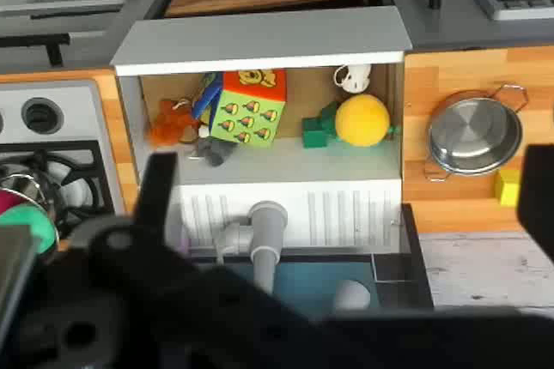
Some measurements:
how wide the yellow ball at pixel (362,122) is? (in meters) 0.067 m.
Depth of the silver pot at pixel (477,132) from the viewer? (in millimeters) 734 mm.
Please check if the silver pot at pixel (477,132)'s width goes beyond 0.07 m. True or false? True.
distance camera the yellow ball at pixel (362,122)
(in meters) 0.787 m.
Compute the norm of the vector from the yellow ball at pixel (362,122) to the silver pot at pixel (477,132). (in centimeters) 13.6 cm.
